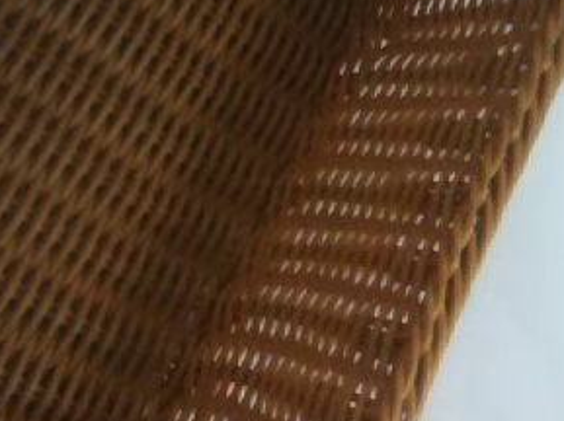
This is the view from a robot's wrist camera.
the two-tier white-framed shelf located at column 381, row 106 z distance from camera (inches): not in frame
basket in frame: yes
